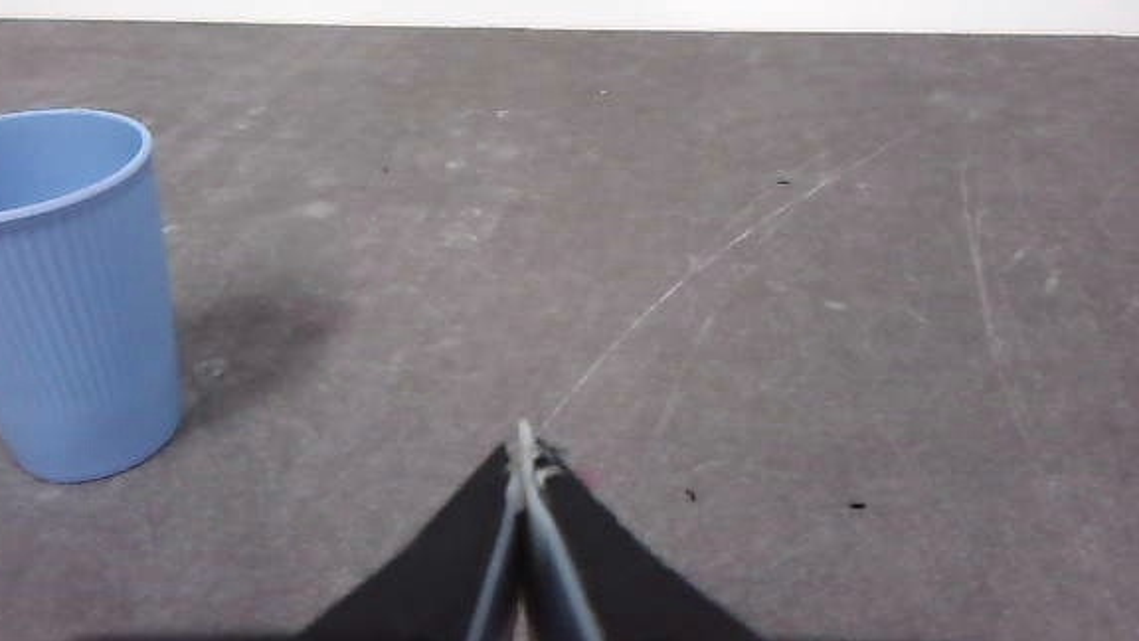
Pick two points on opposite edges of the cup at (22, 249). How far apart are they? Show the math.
Physical size ≈ 12.4 cm
Edges: (4, 114), (53, 481)
Size in pixels = √((53 − 4)² + (481 − 114)²) = 370 px
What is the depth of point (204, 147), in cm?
53.7
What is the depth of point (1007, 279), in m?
0.396
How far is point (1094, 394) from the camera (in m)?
0.329
